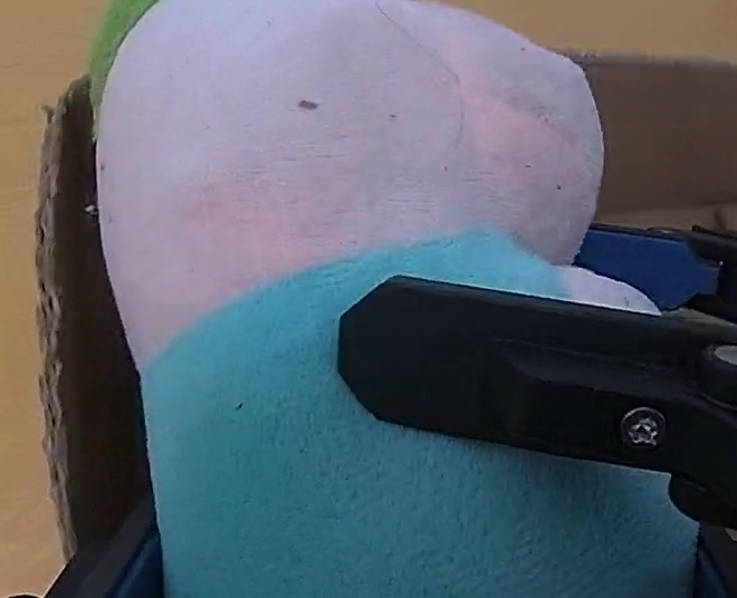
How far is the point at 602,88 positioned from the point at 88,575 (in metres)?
0.206

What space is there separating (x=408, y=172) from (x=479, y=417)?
4.3 cm

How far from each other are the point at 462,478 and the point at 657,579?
3.6 cm

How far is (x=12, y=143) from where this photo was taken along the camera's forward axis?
0.246 meters

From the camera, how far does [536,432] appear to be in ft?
0.259

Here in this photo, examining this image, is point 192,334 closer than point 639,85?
Yes

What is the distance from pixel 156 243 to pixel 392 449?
53mm

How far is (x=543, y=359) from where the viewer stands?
0.081m

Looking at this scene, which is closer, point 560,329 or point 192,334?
point 560,329

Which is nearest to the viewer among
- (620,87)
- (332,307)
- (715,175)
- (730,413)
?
(730,413)

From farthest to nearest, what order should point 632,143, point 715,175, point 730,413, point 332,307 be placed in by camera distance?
1. point 715,175
2. point 632,143
3. point 332,307
4. point 730,413

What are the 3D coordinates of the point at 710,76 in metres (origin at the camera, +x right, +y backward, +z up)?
(0.125, -0.221, 0.082)

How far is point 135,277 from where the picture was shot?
115 mm

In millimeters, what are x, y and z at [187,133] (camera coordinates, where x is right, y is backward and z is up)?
(-31, -112, 28)

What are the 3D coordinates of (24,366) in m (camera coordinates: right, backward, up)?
(-0.114, -0.207, -0.022)

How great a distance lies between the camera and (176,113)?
0.374 ft

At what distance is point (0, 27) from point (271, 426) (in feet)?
0.932

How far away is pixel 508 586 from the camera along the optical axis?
86mm

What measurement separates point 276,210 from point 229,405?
1.20 inches

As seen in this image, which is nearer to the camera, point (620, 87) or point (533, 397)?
point (533, 397)

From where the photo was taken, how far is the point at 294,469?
0.303ft

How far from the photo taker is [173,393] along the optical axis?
10.4 centimetres

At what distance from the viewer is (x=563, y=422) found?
0.078m
